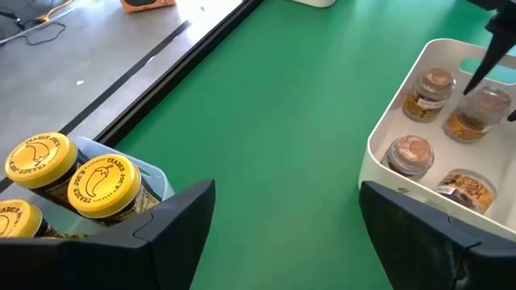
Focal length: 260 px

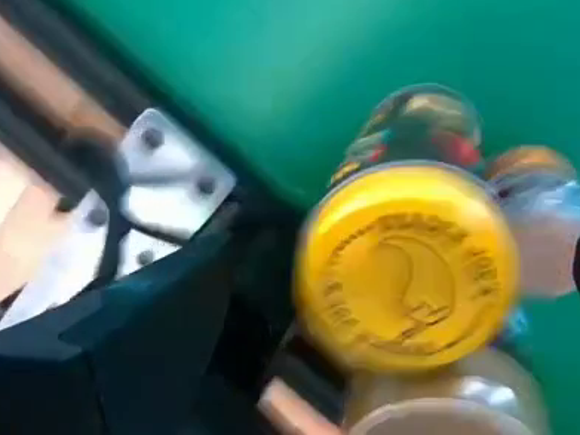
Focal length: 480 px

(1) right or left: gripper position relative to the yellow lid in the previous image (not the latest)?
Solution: Right
